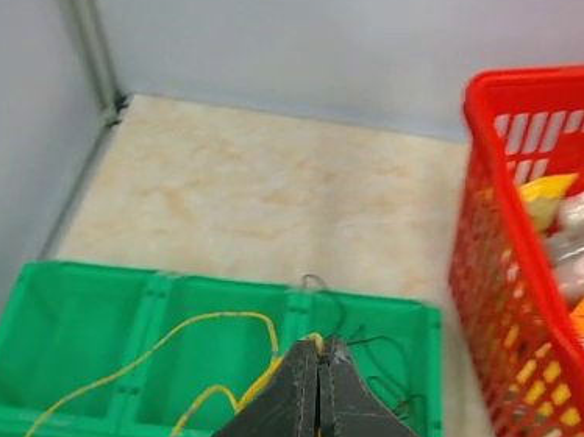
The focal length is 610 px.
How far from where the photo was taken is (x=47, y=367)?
0.55 meters

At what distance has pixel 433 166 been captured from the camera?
0.72 metres

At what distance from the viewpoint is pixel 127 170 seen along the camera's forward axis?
2.335 ft

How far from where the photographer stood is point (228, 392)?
53.8cm

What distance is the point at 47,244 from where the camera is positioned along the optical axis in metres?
0.69

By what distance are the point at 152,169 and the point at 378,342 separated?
328 millimetres

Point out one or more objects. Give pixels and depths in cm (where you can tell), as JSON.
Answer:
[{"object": "thin yellow wire", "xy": [146, 355]}, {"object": "green compartment tray", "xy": [60, 331], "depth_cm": 57.4}, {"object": "black wire", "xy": [391, 365]}]

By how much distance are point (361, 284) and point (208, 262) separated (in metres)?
0.16

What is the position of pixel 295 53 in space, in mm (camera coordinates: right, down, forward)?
(5, -187, 720)

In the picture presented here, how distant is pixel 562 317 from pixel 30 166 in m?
0.56

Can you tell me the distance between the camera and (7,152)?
0.63 meters

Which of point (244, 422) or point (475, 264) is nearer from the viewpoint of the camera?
point (244, 422)

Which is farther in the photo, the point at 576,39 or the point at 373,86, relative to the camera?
the point at 373,86

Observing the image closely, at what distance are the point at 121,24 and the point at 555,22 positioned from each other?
1.570 feet

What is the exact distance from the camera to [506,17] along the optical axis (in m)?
0.64

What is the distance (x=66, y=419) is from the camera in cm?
44.7

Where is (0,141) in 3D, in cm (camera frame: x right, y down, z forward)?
(-28.5, -7.5, 61.5)

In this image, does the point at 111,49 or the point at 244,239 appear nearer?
the point at 244,239
